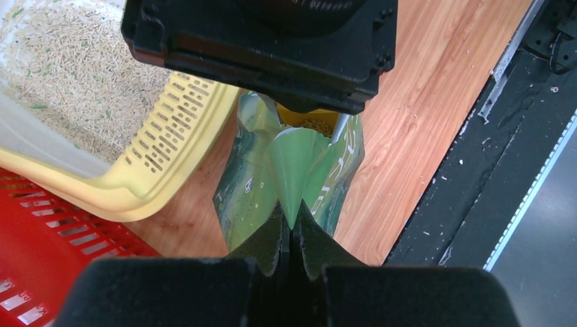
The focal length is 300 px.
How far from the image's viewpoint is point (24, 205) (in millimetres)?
306

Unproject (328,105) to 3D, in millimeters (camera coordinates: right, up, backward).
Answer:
(20, 29, -149)

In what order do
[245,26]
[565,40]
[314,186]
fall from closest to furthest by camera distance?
[245,26] < [314,186] < [565,40]

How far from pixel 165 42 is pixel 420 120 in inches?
14.46

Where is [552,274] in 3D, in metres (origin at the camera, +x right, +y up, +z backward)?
(0.358, -0.151, -0.389)

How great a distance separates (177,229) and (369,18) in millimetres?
380

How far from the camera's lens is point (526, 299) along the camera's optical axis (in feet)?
1.285

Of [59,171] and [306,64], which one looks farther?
[59,171]

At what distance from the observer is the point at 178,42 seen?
9.8 cm

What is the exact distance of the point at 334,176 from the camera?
0.570 feet

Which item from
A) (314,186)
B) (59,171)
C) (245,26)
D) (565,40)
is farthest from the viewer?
(565,40)

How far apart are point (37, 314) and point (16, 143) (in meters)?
0.242

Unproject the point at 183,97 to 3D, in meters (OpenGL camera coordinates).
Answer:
(-0.111, 0.069, -0.313)

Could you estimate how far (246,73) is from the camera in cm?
11.4

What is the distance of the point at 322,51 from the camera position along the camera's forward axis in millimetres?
107

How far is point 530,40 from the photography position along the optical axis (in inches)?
14.80

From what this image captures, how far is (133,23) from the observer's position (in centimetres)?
9.9

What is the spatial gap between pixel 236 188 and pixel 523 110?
390mm

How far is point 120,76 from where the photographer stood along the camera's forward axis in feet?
1.297

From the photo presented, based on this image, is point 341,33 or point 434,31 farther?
point 434,31

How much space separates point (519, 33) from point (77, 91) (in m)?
0.595

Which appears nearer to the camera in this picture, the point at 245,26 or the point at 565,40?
the point at 245,26

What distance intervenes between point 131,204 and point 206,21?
273 millimetres
